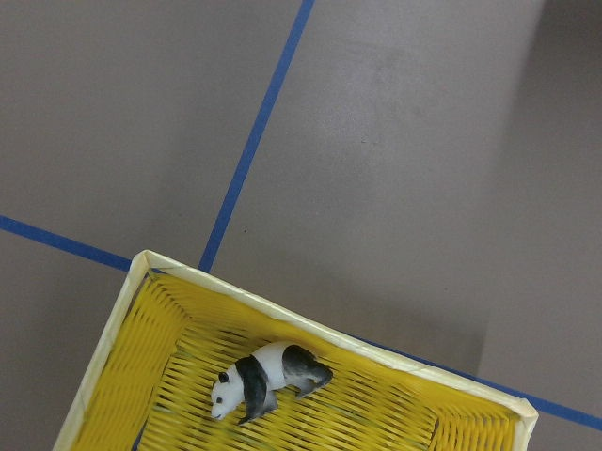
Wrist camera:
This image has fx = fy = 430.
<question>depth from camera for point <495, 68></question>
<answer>41.4 centimetres</answer>
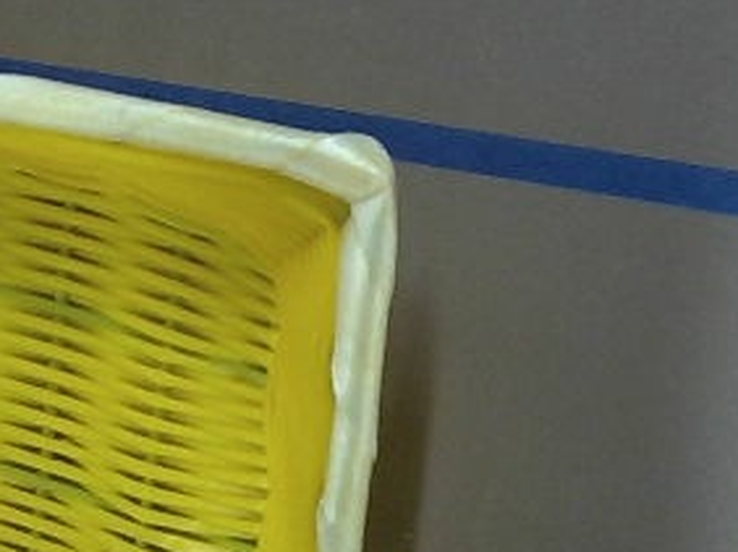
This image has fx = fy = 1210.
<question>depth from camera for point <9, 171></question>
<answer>30.3 centimetres</answer>
